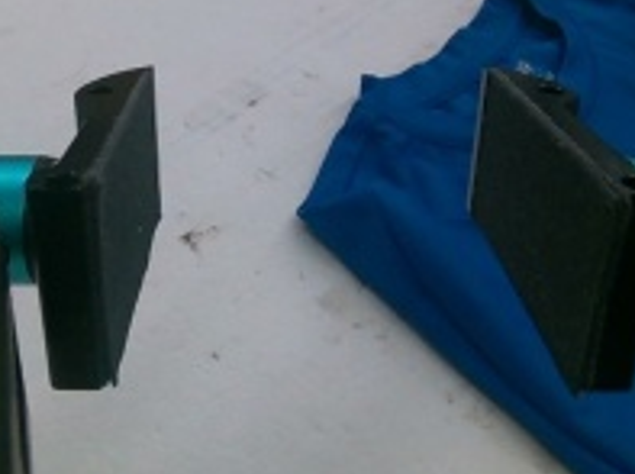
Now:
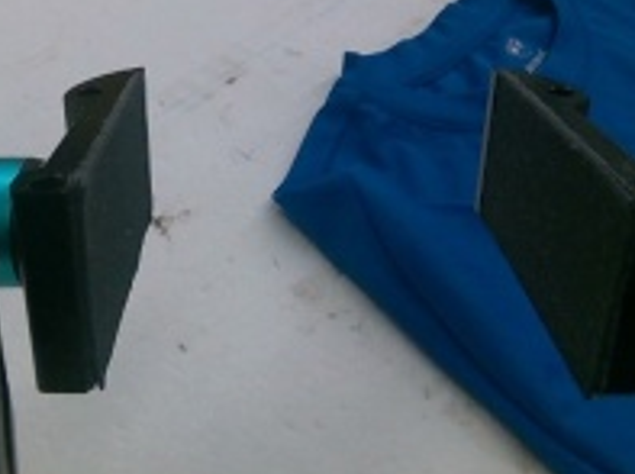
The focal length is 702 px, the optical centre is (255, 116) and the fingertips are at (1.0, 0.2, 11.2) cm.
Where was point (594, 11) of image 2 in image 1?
[600, 35]
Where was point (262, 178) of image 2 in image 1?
[286, 196]
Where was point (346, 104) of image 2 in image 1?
[364, 125]
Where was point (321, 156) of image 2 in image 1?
[342, 174]
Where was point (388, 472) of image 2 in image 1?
[415, 473]
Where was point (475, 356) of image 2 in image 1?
[495, 362]
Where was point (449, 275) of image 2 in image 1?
[468, 286]
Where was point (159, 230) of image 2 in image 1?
[189, 245]
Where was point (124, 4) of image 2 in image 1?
[146, 30]
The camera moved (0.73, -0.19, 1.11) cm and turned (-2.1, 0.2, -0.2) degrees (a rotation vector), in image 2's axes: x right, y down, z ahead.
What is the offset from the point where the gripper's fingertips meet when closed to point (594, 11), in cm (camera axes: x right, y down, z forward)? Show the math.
Same point in image 1: (600, 35)
Lens distortion: small
Corrected for the turn = (600, 35) rotated by (2.1, -0.2, 0.2) degrees = (599, 10)
Disparity in x = 599 − 594 = 5 px, too small to triangulate
Estimated depth ≈ 31.4 cm
Right of the camera = (x − centre x) × depth ÷ focal length = (594 − 255) × 31.4 ÷ 702 = 15.2 cm
Down from the camera = (y − centre y) × depth ÷ focal length = (11 − 116) × 31.4 ÷ 702 = -4.7 cm
Offset = (right, down, depth) − fingertips = (15.2, -4.7, 31.4) − (1.0, 0.2, 11.2) = (14.2, -4.9, 20.2) cm
Would closing now pinch that exact spot? no
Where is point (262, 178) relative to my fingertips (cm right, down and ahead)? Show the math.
Same point in image 1: (286, 196)
Lens distortion: small
Corrected for the turn = (286, 196) rotated by (2.1, -0.2, 0.2) degrees = (283, 170)
Disparity in x = 283 − 262 = 21 px
Pixels from centre = 283 − 255 = 28 px
Depth = (focal length × move right − pixels from centre × move ahead) ÷ disparity = (702 × 0.73 − 28 × 1.11) ÷ 21 = (512.46 − 31.08) ÷ 21 = 481.38 ÷ 21 = 22.9 cm
Right of the camera = (x − centre x) × depth ÷ focal length = (262 − 255) × 22.9 ÷ 702 = 0.2 cm
Down from the camera = (y − centre y) × depth ÷ focal length = (178 − 116) × 22.9 ÷ 702 = 2.0 cm
Offset = (right, down, depth) − fingertips = (0.2, 2.0, 22.9) − (1.0, 0.2, 11.2) = (-0.8, 1.8, 11.7) cm
Would closing now pinch that exact spot? no
